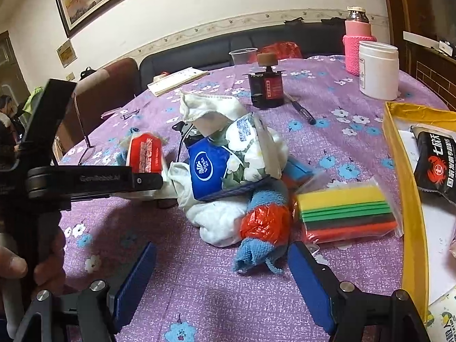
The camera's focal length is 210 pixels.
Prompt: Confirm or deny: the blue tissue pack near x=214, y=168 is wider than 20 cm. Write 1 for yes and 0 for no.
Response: 0

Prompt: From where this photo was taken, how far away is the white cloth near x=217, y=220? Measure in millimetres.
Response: 164 mm

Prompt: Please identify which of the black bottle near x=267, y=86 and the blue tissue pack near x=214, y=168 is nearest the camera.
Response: the blue tissue pack

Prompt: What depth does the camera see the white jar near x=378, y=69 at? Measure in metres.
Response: 0.249 m

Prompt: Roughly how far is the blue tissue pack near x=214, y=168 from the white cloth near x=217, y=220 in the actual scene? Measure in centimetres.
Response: 4.0 cm

